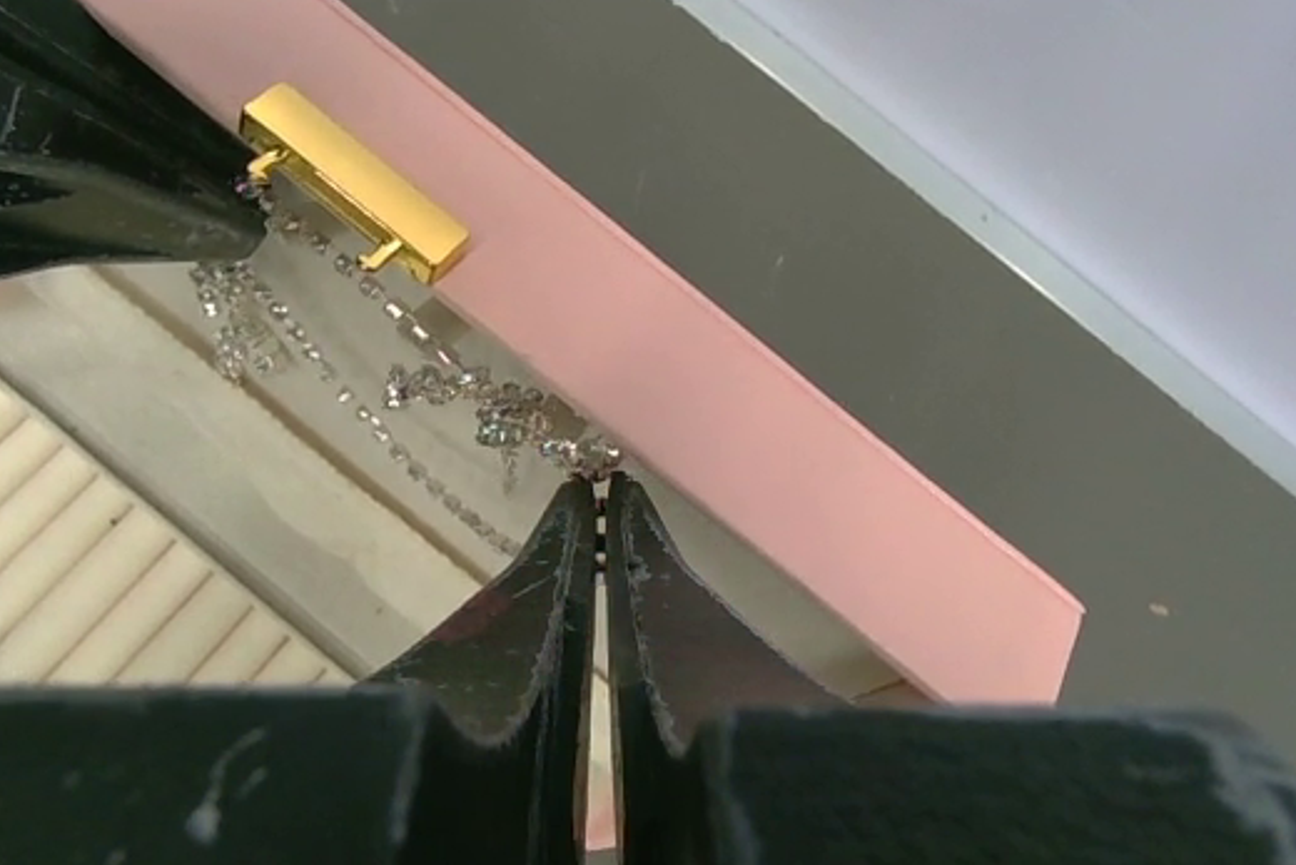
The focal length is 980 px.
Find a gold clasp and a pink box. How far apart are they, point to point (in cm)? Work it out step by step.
Gold clasp: pixel (300, 143), depth ≈ 12.3 cm
Pink box: pixel (208, 1), depth ≈ 13.2 cm
Difference in the image plane ≈ 2.7 cm
Depth difference = 13.2 − 12.3 = 0.9 cm
Distance = √(difference in the image plane² + depth difference²) = √(2.7² + 0.9²) = 2.8 cm
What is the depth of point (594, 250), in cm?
13.6
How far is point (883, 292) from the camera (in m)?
0.429
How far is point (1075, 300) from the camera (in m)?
0.456
